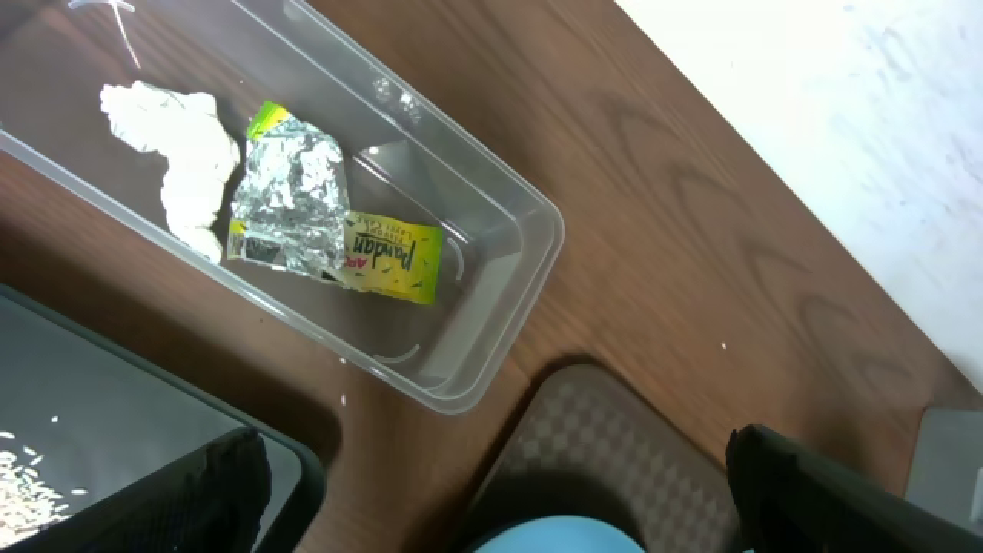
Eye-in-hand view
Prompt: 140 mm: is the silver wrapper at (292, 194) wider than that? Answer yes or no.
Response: No

